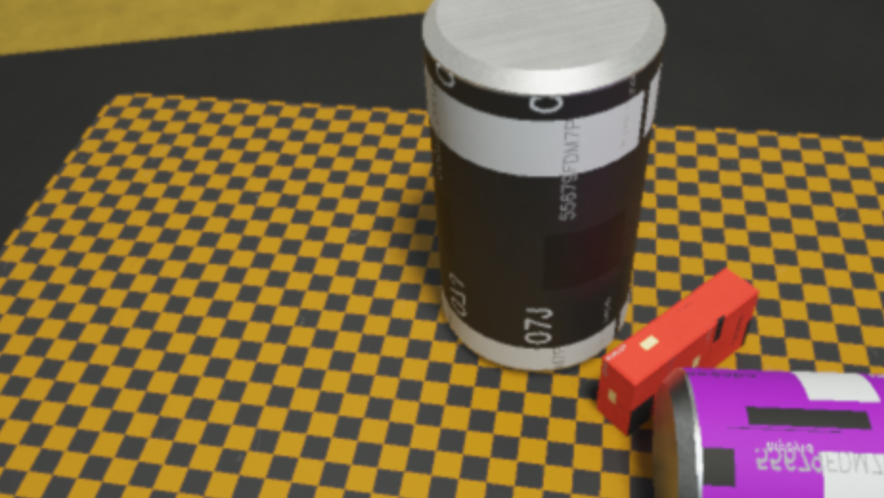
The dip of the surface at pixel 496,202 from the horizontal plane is 90°.
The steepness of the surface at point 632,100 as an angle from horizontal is 90°.
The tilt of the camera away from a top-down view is 44°.
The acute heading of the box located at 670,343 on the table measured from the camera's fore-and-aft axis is 55°.
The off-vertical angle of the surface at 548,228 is 0°.
